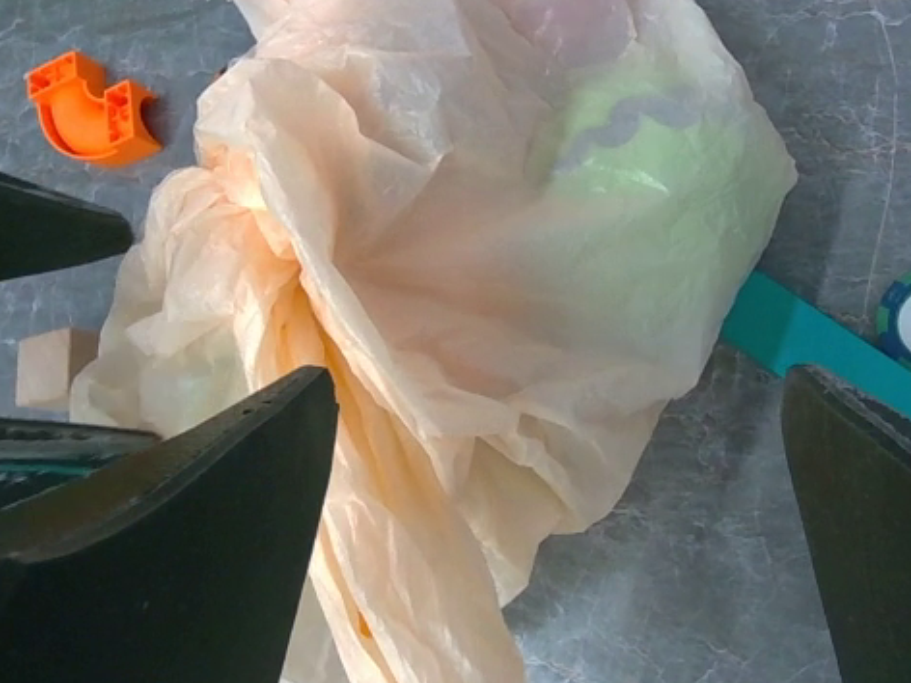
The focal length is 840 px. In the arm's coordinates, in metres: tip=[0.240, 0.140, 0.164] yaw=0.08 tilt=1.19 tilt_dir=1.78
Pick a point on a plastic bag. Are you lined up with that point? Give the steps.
Plastic bag: at (464, 224)
Spot straight below the gripper: (703, 453)
Gap right in the picture ≈ -0.041 m
Gap up in the picture ≈ 0.050 m
Picture right, in the arm's axes = (cos(yaw), sin(yaw)) = (cos(0.08), sin(0.08)) = (0.997, 0.080)
Picture up, in the arm's axes = (-sin(yaw), cos(yaw)) = (-0.080, 0.997)
Move = gap right × picture right + gap up × picture up = -0.041 × (0.997, 0.080) + 0.050 × (-0.080, 0.997) = (-0.045, 0.047) m
Target = tip + move = (0.240, 0.140) + (-0.045, 0.047) = (0.195, 0.187) m
Distance to move = √((-0.045)² + 0.047²) = 0.065 m
Lined up (within 0.02 m)? 0.065 ≥ 0.02, so no
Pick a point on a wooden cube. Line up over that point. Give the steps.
Wooden cube: at (55, 352)
Spot straight below the gripper: (703, 453)
Gap right in the picture ≈ -0.271 m
Gap up in the picture ≈ 0.048 m
Picture right, in the arm's axes = (cos(yaw), sin(yaw)) = (cos(0.08), sin(0.08)) = (0.997, 0.080)
Picture up, in the arm's axes = (-sin(yaw), cos(yaw)) = (-0.080, 0.997)
Move = gap right × picture right + gap up × picture up = -0.271 × (0.997, 0.080) + 0.048 × (-0.080, 0.997) = (-0.274, 0.026) m
Target = tip + move = (0.240, 0.140) + (-0.274, 0.026) = (-0.034, 0.166) m
Distance to move = √((-0.274)² + 0.026²) = 0.275 m
Lined up to begin with (within 0.02 m)? 0.275 ≥ 0.02, so no
